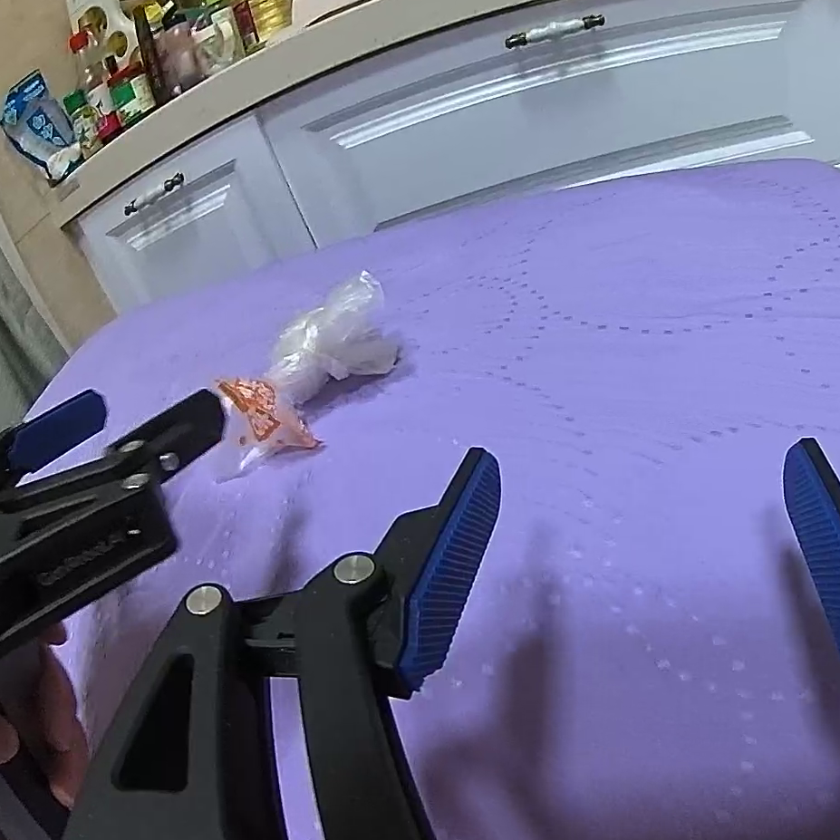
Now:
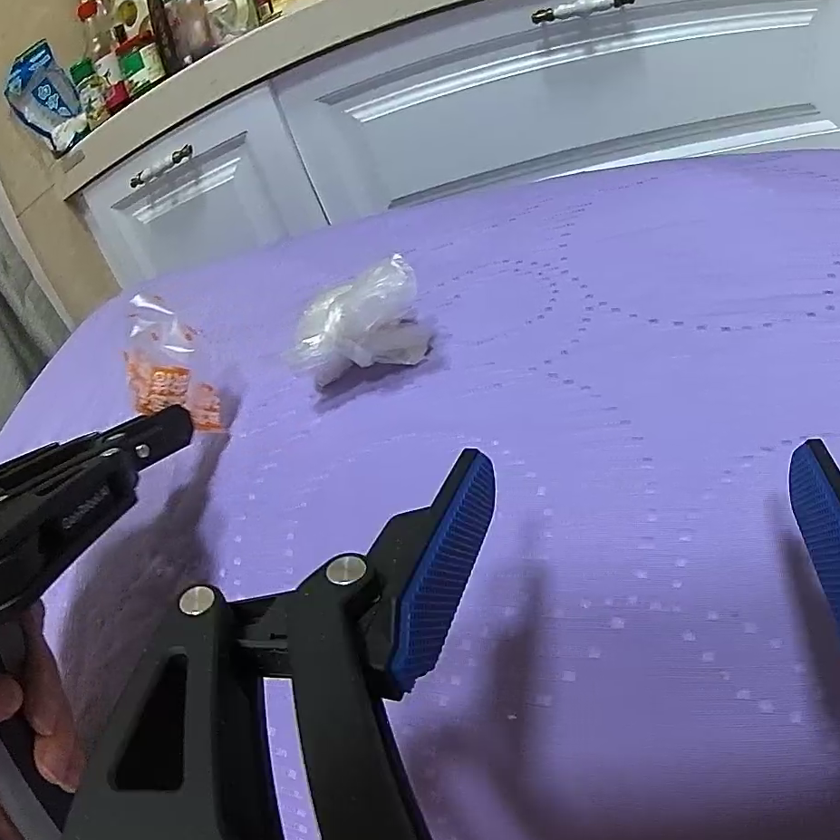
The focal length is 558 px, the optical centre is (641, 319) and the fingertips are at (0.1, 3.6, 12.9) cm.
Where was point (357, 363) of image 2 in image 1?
[334, 376]
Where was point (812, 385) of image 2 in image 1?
[748, 381]
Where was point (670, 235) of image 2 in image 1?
[624, 248]
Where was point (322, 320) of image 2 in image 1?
[300, 337]
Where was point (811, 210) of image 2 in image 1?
[759, 219]
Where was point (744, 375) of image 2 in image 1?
[684, 374]
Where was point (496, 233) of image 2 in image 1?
[464, 251]
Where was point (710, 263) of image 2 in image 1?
[660, 272]
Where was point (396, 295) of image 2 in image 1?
[365, 308]
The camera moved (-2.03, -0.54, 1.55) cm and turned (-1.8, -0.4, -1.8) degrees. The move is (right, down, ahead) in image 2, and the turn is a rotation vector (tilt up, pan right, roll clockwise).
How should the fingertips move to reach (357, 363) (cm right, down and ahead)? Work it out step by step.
Same point in image 1: (334, 376)
Lens distortion: too large to triangulate
Depth ≈ 21.4 cm
Right of the camera ≈ -12.0 cm
Down from the camera ≈ 1.9 cm
From the fingertips = (right, down, depth) - fingertips = (-12.0, 1.9, 21.4) - (0.1, 3.6, 12.9) = (-12.1, -1.7, 8.5) cm
Is that point where the fingertips would close? no
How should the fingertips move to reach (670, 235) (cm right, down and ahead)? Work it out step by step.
Same point in image 1: (624, 248)
Lens distortion: small
Without the rotation = (624, 248) rotated by (1.8, 0.4, 1.8) degrees = (630, 230)
Disparity in x = 630 - 670 = -40 px
Pixels from centre = 630 - 641 = -11 px
Depth = (focal length × move right - pixels from centre × move ahead) / disparity = (558 × (-2.03) - (-11) × 1.55) / (-40) = (-1132.74 - (-17.05)) / (-40) = -1115.69 / (-40) = 27.9 cm
Right of the camera = (x - centre x) × depth / focal length = (670 - 641) × 27.9 / 558 = 1.4 cm
Down from the camera = (y - centre y) × depth / focal length = (235 - 319) × 27.9 / 558 = -4.2 cm
From the fingertips = (right, down, depth) - fingertips = (1.4, -4.2, 27.9) - (0.1, 3.6, 12.9) = (1.3, -7.8, 15.0) cm
Is that point where the fingertips would close? no
